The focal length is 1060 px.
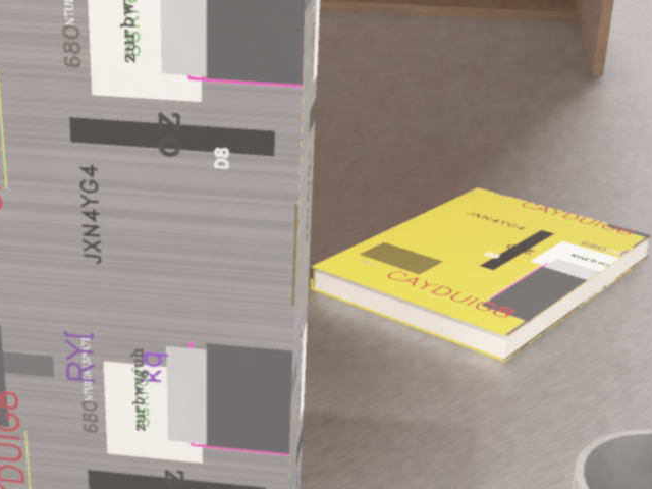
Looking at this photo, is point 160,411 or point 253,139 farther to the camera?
point 160,411

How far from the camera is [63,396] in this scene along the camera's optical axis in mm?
472

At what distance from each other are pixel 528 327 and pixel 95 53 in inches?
15.16

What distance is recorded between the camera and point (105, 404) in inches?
18.55

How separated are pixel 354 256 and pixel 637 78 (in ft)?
2.570

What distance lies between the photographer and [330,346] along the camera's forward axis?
2.252 ft

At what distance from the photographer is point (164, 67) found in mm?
410

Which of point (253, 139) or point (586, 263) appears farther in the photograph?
point (586, 263)

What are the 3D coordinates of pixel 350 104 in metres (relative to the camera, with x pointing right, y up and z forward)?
(0.029, 0.164, 1.241)

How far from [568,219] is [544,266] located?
105mm

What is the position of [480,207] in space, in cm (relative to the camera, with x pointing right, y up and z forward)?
(12.8, 3.1, 88.5)

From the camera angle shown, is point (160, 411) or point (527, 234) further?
point (527, 234)

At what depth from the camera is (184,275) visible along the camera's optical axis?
44.3cm

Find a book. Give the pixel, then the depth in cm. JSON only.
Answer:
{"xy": [483, 270], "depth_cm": 76.5}

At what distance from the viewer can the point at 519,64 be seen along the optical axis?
146.9 centimetres

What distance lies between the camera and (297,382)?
486 mm

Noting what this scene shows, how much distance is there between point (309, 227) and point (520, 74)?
992mm

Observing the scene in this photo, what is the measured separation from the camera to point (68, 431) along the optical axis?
0.479 meters
